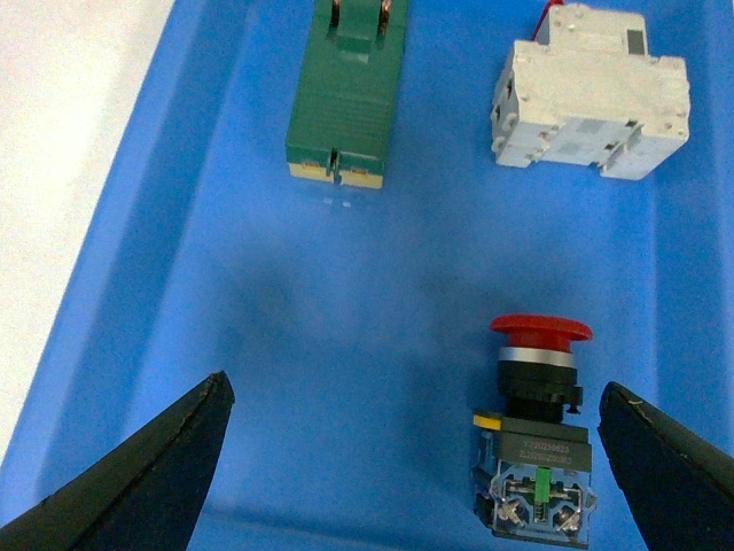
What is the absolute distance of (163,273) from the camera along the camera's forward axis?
19.6 cm

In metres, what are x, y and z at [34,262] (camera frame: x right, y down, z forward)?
(-0.150, -0.009, 0.206)

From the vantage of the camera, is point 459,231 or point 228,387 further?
point 459,231

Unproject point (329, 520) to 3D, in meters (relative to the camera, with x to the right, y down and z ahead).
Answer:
(-0.014, 0.092, 0.175)

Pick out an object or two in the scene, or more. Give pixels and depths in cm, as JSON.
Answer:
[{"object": "white block", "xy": [591, 109], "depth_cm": 18.9}, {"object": "blue tray", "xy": [345, 323], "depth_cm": 19.8}, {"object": "green-and-beige block", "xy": [345, 93], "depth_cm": 19.9}, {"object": "button", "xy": [533, 436], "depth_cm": 15.5}]

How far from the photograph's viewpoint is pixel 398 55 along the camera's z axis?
8.10 inches

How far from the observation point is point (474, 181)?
21.8 cm

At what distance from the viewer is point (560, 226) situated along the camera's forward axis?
8.38 inches

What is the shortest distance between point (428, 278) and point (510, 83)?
0.09 m

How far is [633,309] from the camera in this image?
20.4 cm

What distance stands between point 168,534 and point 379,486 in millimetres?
116

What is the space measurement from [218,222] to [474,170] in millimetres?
123

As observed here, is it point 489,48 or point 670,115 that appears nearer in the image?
point 670,115

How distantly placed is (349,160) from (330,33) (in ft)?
0.21

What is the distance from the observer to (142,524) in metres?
0.07

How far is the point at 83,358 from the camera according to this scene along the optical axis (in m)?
0.16

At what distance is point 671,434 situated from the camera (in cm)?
8.1

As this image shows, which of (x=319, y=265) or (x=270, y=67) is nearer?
(x=319, y=265)
